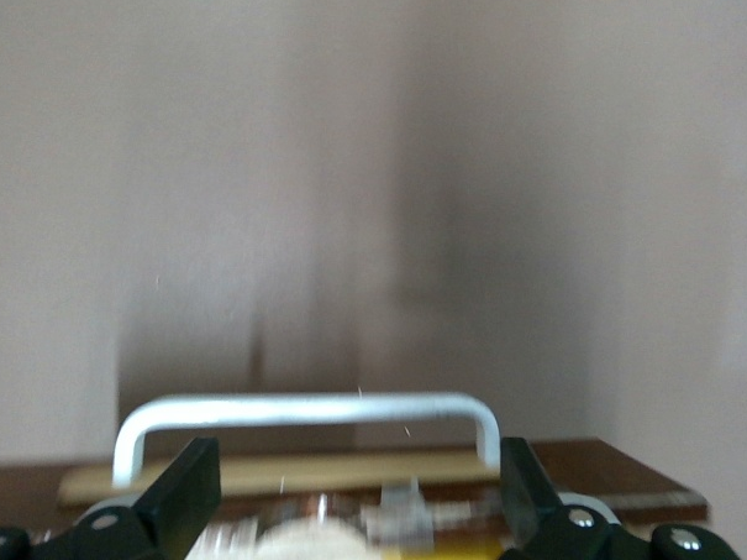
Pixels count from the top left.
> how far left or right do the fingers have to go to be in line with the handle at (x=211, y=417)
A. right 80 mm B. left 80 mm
B
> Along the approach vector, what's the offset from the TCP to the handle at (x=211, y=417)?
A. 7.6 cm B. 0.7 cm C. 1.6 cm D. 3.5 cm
A
